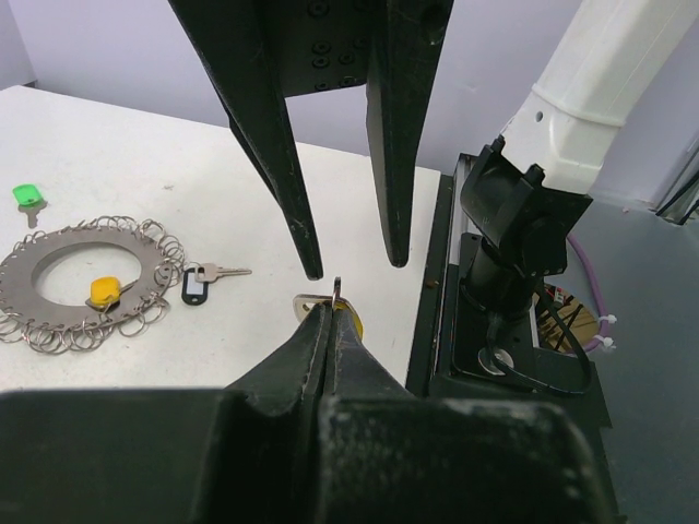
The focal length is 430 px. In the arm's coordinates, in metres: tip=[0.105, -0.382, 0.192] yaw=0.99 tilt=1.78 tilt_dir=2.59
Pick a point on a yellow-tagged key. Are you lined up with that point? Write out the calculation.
Yellow-tagged key: pixel (105, 289)
Where the gripper would land if lowered vertically: (308, 520)
Error right in the picture ≈ -0.193 m
Error up in the picture ≈ 0.166 m
Picture right, in the arm's axes = (cos(yaw), sin(yaw)) = (cos(0.99), sin(0.99)) = (0.549, 0.836)
Picture up, in the arm's axes = (-sin(yaw), cos(yaw)) = (-0.836, 0.549)
Move = error right × picture right + error up × picture up = -0.193 × (0.549, 0.836) + 0.166 × (-0.836, 0.549) = (-0.245, -0.070) m
Goal = tip + move = (0.105, -0.382) + (-0.245, -0.070) = (-0.140, -0.452) m
Distance to move = √((-0.245)² + (-0.070)²) = 0.255 m
Lined up (within 0.02 m)? 0.255 ≥ 0.02, so no
